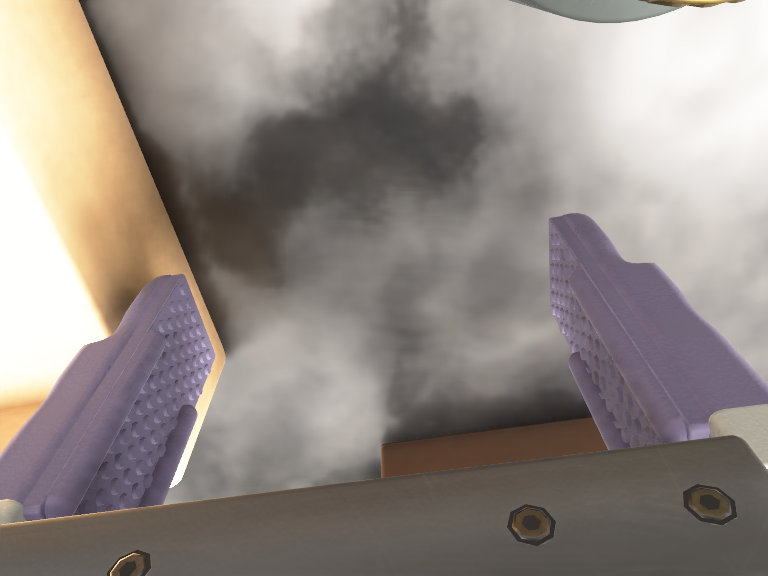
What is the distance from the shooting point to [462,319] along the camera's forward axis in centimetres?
21.1

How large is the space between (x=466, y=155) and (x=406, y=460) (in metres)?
0.124

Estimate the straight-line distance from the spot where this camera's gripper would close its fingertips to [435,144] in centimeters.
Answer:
5.5

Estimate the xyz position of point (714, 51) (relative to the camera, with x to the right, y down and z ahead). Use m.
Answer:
(0.096, -0.069, 0.165)

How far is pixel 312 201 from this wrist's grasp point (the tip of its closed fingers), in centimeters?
4.9

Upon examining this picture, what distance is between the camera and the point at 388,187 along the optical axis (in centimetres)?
18.5

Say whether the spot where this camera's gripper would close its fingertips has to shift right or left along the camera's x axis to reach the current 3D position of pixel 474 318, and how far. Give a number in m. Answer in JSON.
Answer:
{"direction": "right", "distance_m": 0.037}

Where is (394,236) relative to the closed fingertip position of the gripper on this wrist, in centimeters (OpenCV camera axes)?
(0.7, -1.8, 4.0)

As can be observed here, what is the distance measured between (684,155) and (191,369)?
0.532 feet

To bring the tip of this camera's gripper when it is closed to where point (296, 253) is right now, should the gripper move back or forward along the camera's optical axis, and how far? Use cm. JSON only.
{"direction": "forward", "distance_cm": 4.3}

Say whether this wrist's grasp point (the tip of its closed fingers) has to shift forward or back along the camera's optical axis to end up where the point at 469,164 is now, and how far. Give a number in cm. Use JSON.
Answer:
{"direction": "forward", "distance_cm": 2.8}

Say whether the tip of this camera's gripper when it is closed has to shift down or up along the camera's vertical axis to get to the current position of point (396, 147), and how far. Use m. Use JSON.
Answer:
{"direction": "up", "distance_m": 0.045}

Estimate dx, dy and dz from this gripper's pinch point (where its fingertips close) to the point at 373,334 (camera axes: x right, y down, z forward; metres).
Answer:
(-0.001, 0.017, 0.060)

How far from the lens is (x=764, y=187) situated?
187 millimetres

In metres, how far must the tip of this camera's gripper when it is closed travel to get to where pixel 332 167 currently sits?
0.050

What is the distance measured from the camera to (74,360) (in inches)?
4.70

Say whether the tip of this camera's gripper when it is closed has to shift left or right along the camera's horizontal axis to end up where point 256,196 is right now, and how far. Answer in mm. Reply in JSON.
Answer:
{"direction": "left", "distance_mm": 38}

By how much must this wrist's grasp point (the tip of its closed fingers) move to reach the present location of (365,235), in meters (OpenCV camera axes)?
(-0.003, -0.019, 0.040)

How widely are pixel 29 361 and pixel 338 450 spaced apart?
0.125m

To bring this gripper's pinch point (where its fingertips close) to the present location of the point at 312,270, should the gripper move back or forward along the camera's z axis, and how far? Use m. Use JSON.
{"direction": "forward", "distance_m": 0.046}
